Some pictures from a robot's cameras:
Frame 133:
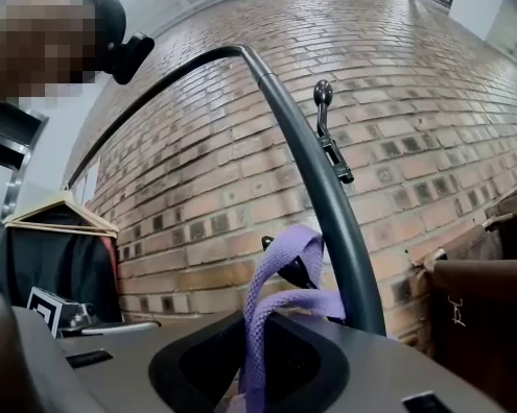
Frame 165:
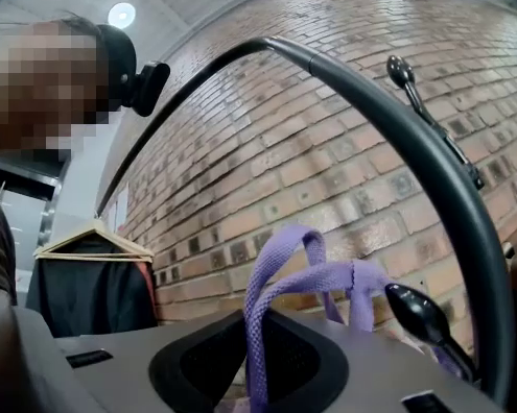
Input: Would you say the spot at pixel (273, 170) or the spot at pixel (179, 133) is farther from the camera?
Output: the spot at pixel (179, 133)
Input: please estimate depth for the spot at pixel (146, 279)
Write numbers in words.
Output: forty-six centimetres
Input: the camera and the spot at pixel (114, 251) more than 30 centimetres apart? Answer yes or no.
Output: yes
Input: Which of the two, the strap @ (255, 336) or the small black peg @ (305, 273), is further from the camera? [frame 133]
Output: the small black peg
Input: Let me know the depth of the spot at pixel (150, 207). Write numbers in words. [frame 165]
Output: sixty-two centimetres
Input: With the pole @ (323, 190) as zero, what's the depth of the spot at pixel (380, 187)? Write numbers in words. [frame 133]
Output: twenty centimetres
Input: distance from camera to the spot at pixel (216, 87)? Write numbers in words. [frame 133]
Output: fifty-five centimetres
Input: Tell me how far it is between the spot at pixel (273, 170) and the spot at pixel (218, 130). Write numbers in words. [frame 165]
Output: twenty-nine centimetres
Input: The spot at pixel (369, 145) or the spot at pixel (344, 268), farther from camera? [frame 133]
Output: the spot at pixel (369, 145)
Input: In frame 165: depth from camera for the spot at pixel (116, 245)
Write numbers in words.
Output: forty-six centimetres
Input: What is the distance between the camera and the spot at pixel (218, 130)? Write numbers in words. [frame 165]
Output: fifty-two centimetres
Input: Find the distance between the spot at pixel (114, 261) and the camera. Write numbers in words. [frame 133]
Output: forty-four centimetres
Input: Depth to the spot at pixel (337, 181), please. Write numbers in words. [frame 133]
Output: ten centimetres
